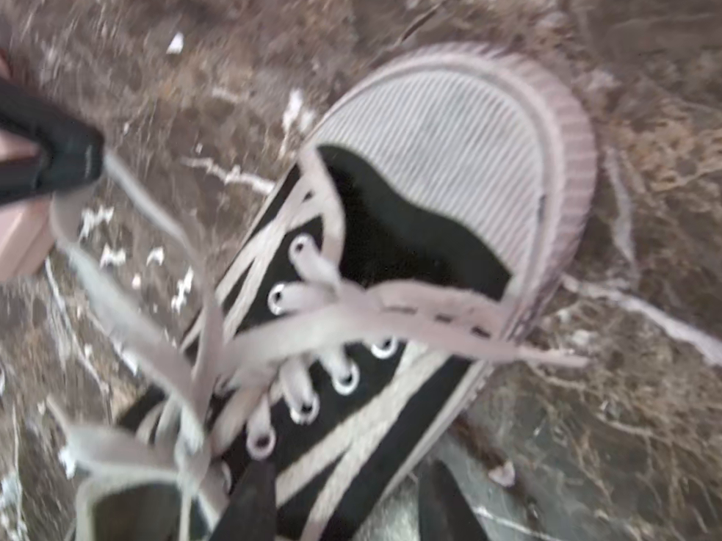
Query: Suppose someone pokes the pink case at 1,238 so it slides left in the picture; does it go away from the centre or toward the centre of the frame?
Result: Away from the centre
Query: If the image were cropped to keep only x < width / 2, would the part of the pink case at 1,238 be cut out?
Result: No
